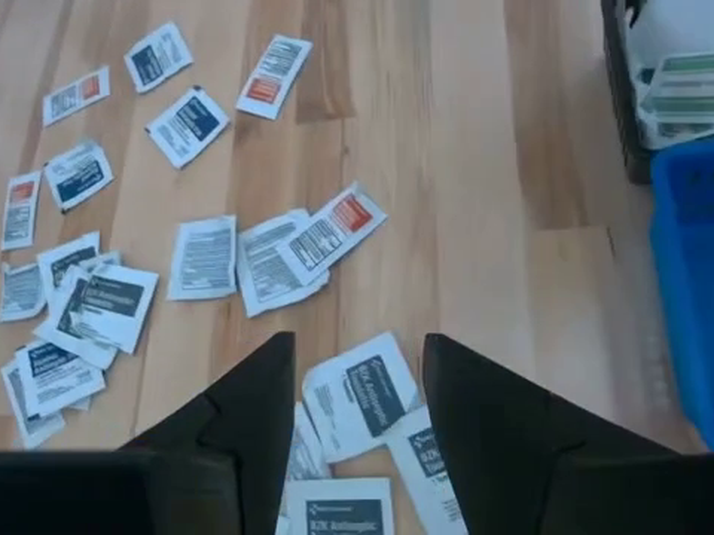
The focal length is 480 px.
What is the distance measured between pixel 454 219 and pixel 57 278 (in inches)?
10.36

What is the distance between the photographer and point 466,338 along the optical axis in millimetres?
246

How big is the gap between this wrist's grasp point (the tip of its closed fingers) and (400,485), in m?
0.149

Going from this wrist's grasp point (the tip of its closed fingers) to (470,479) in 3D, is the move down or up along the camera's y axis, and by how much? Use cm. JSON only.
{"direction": "down", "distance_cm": 1.7}

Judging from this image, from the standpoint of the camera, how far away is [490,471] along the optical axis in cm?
7.7

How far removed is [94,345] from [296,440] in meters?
0.143

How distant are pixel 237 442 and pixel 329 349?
0.661ft

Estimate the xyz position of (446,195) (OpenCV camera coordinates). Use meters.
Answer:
(0.049, -0.040, 0.272)

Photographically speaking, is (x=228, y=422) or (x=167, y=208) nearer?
(x=228, y=422)

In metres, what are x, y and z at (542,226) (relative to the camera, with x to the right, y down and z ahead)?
(0.093, -0.021, 0.255)

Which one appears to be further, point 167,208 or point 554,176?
point 167,208

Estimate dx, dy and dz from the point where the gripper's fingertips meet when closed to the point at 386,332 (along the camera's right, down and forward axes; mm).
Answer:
(14, 15, 146)

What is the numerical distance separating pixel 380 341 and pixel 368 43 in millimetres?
196

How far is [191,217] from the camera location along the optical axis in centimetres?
30.7

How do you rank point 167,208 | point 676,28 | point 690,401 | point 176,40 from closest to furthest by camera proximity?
point 690,401
point 676,28
point 167,208
point 176,40

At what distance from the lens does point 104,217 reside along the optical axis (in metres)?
0.324

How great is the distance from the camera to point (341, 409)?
0.247m

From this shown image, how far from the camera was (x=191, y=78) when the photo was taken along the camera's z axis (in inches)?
13.60

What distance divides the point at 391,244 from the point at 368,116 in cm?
8.7

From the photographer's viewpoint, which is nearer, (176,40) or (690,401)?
(690,401)

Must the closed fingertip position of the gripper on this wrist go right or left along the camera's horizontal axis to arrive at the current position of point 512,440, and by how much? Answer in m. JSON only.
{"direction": "right", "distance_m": 0.021}

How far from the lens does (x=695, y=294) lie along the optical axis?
227 mm

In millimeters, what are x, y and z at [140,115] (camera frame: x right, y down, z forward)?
(-161, -113, 346)

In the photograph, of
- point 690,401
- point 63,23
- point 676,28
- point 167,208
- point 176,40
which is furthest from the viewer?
point 63,23

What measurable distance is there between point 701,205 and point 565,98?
0.299 feet

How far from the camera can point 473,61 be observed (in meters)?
0.296

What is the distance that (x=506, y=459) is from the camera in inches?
2.83
